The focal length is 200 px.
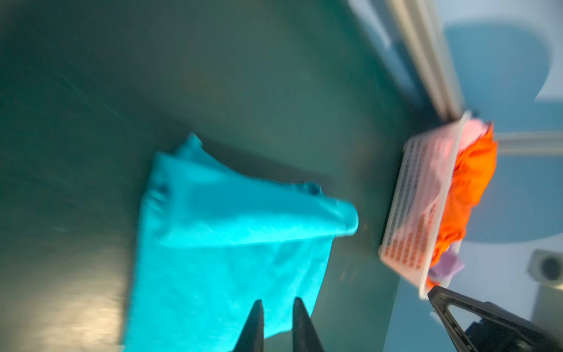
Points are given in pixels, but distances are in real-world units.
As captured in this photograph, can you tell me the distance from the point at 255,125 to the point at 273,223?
10.3 cm

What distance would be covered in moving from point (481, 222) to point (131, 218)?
2.378 ft

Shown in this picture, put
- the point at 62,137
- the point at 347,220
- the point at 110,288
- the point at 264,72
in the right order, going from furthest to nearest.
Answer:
the point at 347,220 > the point at 264,72 > the point at 110,288 > the point at 62,137

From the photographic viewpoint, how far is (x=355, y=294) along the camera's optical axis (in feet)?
1.400

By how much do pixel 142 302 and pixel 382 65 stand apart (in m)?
0.457

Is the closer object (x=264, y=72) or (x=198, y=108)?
(x=198, y=108)

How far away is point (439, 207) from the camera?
352 mm

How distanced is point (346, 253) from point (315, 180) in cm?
17.1

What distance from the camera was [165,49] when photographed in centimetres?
15.9

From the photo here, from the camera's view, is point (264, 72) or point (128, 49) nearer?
point (128, 49)

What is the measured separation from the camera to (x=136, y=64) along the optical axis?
0.150m

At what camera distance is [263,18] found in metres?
0.205

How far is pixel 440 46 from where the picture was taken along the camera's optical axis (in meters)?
0.300

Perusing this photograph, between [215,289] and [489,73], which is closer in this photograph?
[215,289]

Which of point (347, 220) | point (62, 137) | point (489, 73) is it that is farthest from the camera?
point (489, 73)

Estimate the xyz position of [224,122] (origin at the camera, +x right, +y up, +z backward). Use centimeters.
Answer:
(-5.6, 5.6, -19.7)

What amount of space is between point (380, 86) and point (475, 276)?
510 millimetres

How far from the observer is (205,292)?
0.182 meters

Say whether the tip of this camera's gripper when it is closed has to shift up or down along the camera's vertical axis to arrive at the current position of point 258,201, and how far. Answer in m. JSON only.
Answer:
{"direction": "up", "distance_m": 0.035}

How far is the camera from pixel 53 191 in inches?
5.27

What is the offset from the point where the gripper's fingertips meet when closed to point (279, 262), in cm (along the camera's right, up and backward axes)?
(0.0, -3.8, -14.0)

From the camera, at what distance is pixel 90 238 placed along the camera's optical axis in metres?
0.149

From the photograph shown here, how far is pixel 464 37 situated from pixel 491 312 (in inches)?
14.09

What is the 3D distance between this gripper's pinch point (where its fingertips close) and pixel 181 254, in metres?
0.116

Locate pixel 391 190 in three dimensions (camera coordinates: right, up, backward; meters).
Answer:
(0.256, -0.017, -0.454)

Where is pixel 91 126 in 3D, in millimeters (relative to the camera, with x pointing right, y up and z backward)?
(-134, 38, -140)

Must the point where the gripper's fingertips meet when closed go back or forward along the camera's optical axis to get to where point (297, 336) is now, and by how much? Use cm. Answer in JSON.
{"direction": "back", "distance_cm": 2.6}
